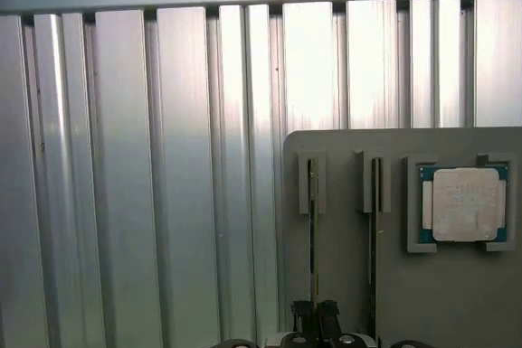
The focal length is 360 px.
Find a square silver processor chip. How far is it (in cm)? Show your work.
Location: (465, 192)
Endpoints: (466, 168), (466, 240)
Size in the image = 240 − 168 = 72 px
Actual size ≈ 4.3 cm
Distance = focal length × actual size / size in the image = 360 × 4.3 / 72 = 21.5 cm
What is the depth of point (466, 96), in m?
0.224
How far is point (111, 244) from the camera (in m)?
0.236
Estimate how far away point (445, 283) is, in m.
0.224
